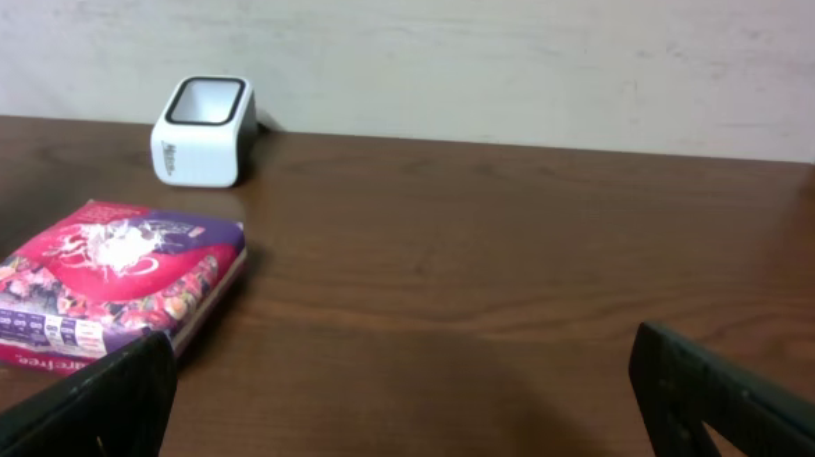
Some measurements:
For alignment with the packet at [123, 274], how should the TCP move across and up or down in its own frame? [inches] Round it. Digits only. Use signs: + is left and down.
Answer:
(+7, +3)
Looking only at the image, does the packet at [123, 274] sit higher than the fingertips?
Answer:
yes
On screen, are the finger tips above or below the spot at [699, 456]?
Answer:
above
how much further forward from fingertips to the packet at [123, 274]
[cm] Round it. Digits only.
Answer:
16
